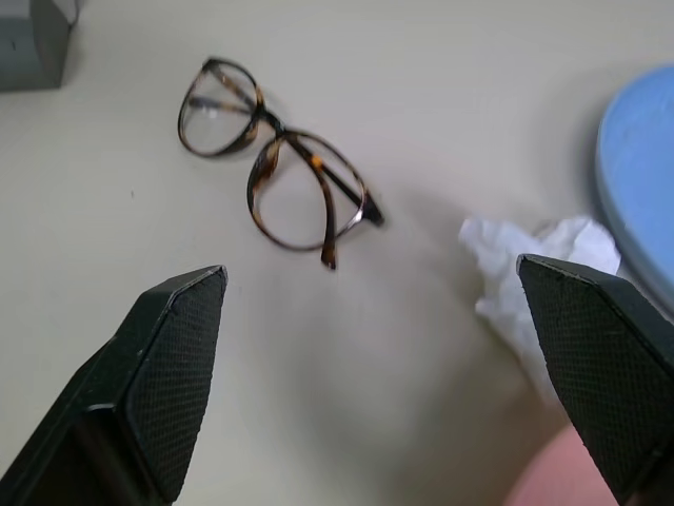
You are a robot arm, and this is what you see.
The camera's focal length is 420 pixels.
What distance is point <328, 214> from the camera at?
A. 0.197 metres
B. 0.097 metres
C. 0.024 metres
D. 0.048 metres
A. 0.197 metres
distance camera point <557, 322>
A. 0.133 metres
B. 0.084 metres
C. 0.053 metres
B. 0.084 metres
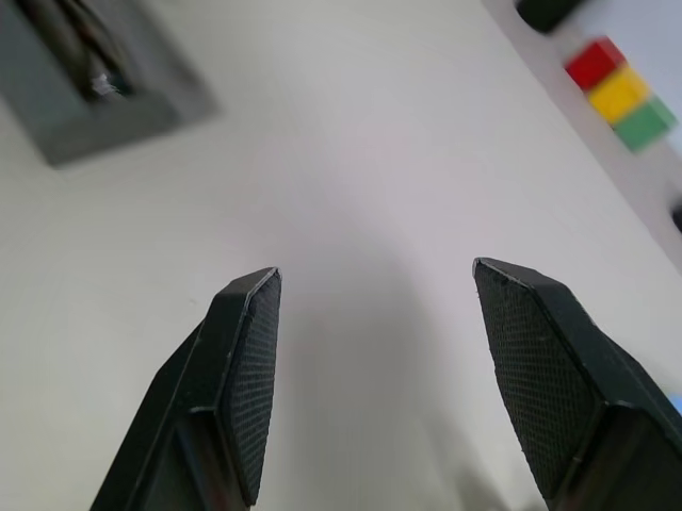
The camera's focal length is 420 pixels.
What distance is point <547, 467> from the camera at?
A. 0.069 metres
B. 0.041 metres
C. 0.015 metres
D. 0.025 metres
A. 0.069 metres
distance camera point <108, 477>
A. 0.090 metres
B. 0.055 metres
B. 0.055 metres
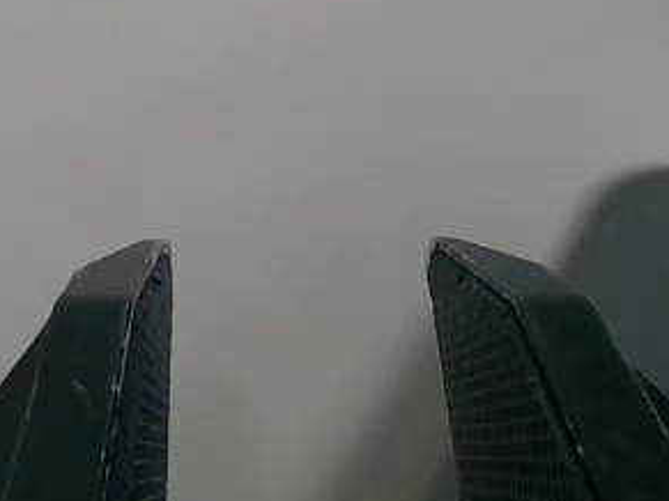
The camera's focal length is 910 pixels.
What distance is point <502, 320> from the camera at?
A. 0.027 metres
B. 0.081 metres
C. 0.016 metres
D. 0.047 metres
B. 0.081 metres
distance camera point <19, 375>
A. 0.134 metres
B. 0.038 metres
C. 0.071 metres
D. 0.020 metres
C. 0.071 metres
